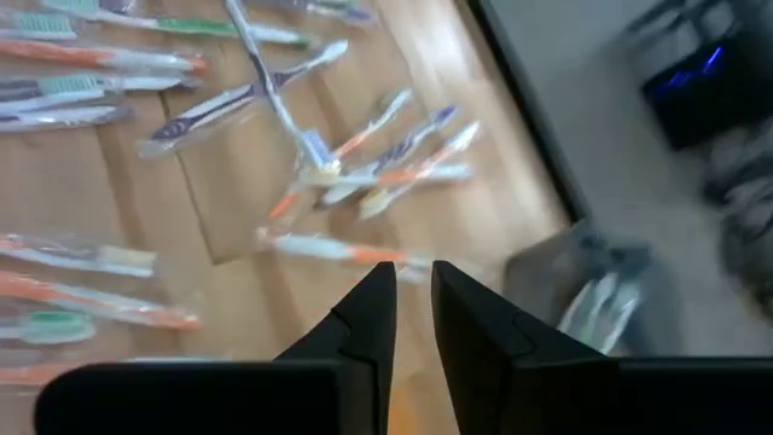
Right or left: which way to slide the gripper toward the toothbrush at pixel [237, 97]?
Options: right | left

left

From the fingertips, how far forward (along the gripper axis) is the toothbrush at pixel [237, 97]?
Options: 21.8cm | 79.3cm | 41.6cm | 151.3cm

21.8cm

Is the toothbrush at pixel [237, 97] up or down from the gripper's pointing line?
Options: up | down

up

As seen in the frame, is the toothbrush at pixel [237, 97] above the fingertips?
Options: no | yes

yes

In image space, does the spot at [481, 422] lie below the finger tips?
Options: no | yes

yes

